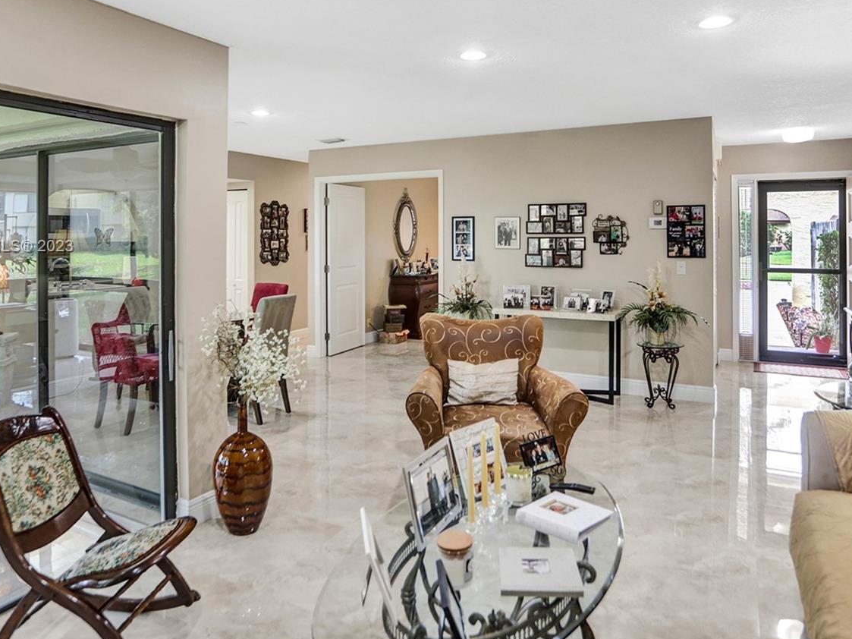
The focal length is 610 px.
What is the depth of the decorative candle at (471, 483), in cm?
218.4
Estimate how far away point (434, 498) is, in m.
2.07
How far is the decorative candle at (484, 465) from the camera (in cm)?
225.6
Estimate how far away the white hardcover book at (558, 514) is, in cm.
211.5
